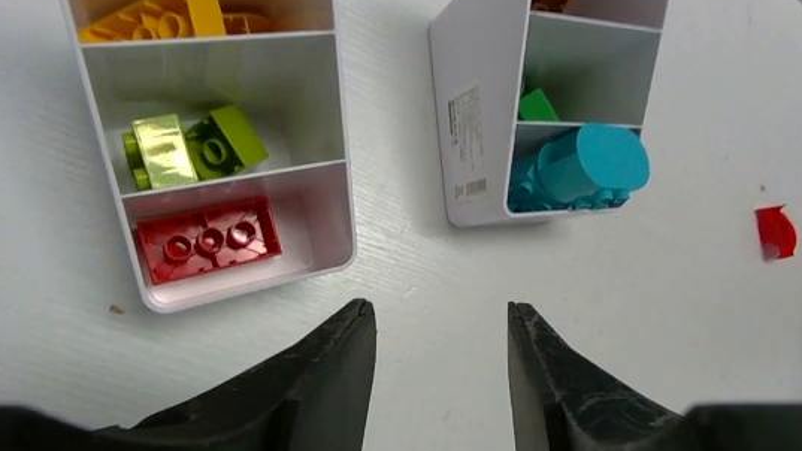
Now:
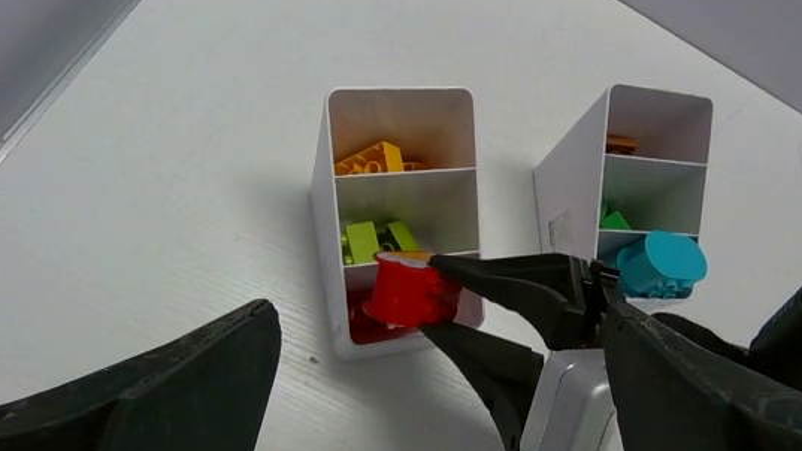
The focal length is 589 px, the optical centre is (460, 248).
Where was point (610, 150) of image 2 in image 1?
[535, 3]
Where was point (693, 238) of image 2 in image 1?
[635, 130]
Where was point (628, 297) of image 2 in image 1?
[549, 209]
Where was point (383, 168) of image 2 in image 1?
[186, 25]
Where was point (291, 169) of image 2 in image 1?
[51, 19]
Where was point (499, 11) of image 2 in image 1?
out of view
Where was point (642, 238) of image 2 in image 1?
[573, 132]
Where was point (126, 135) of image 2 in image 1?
out of view
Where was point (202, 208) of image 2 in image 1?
out of view
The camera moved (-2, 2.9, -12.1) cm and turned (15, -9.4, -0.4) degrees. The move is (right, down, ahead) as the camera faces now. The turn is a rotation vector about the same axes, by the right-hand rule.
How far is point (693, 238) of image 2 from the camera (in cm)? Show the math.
In image 1: (635, 130)
Lens distortion: small
Corrected for the turn = (635, 130) rotated by (-15, 9.4, 0.4) degrees = (743, 285)
Disparity in x = 743 - 693 = 50 px
Pixels from centre = 743 - 460 = 283 px
Depth = (focal length × move right - pixels from centre × move ahead) / disparity = (589 × (-2) - 283 × (-12.1)) / 50 = (-1178 - (-3424.3)) / 50 = 2246.3 / 50 = 44.9 cm
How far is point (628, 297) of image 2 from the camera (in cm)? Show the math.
In image 1: (549, 209)
Lens distortion: small
Corrected for the turn = (549, 209) rotated by (-15, 9.4, 0.4) degrees = (654, 368)
Disparity in y = 368 - 297 = 71 px
Pixels from centre = 368 - 248 = 120 px
Depth = (focal length × move down - pixels from centre × move ahead) / disparity = (589 × 2.9 - 120 × (-12.1)) / 71 = (1708.1 - (-1452)) / 71 = 3160.1 / 71 = 44.5 cm
